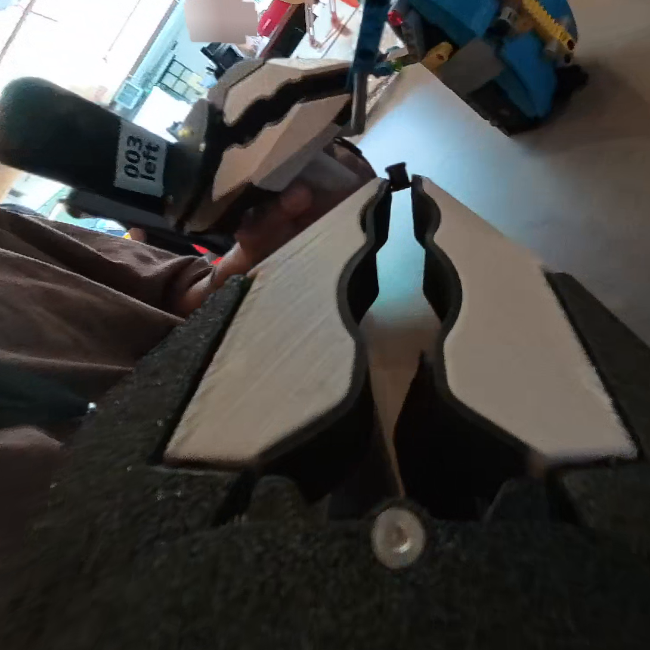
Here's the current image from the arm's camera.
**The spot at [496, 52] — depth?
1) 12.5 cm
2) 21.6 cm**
2)

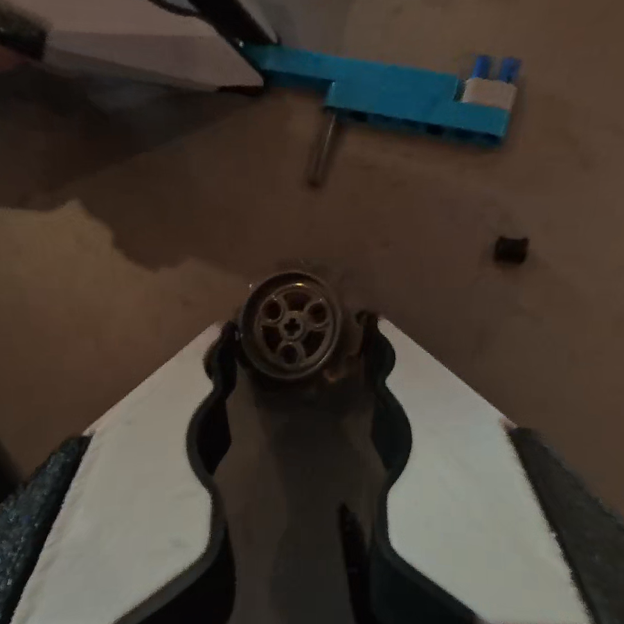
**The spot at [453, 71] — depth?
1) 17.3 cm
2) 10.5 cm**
1)

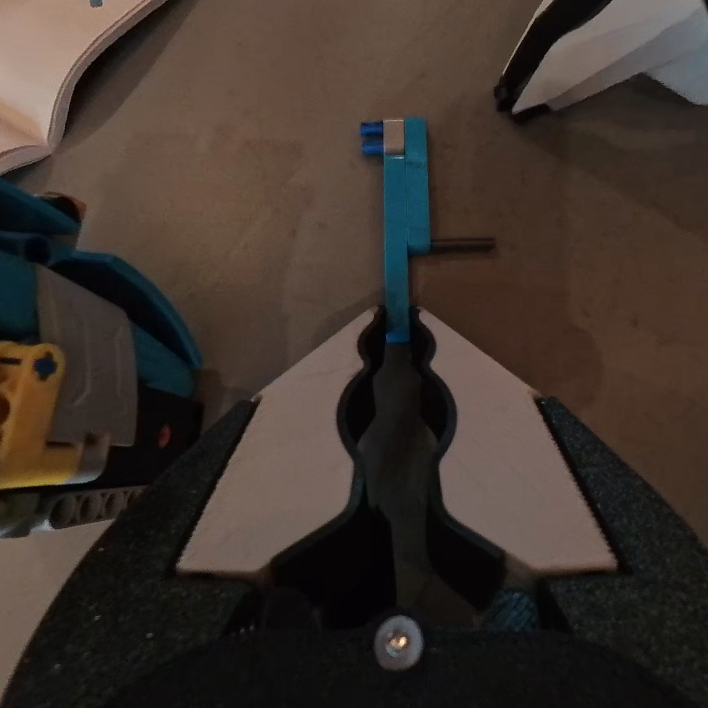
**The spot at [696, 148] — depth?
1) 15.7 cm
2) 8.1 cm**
1)

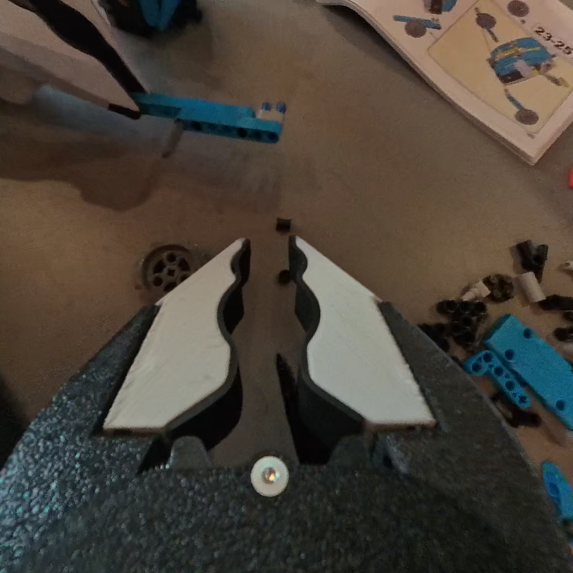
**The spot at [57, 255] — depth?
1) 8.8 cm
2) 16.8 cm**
2)

